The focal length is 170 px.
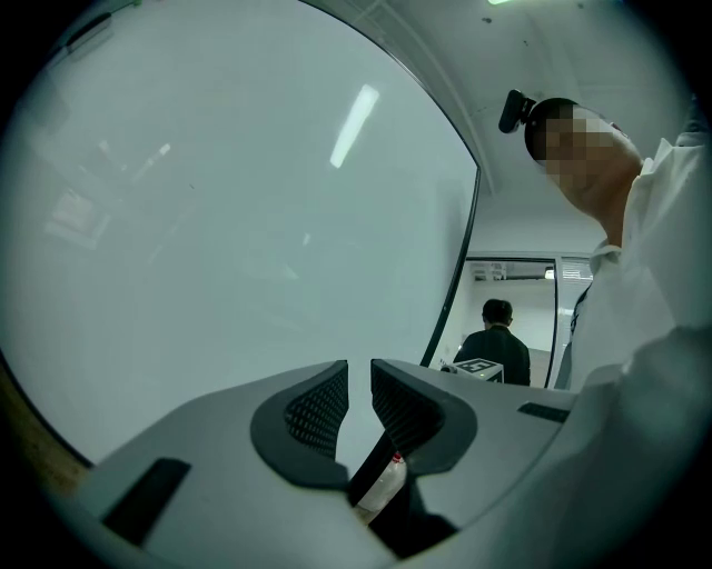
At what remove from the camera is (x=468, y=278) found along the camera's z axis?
279.5 cm

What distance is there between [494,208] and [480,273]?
5.262ft

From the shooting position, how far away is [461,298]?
2.523 m

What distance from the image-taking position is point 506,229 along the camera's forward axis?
1364mm

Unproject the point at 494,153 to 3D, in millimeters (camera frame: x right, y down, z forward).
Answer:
(1589, -1477, 1375)

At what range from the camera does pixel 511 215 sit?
1398mm

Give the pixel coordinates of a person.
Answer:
[497, 339]

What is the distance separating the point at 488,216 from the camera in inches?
62.58

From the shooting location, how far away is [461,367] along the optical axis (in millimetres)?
231

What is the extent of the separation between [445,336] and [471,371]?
231.9 cm

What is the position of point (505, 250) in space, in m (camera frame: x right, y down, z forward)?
(1.372, -0.272, 1.275)

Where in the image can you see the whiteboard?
[223, 222]

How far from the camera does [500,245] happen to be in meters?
1.339

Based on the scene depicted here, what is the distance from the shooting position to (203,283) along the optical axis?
6.25 inches
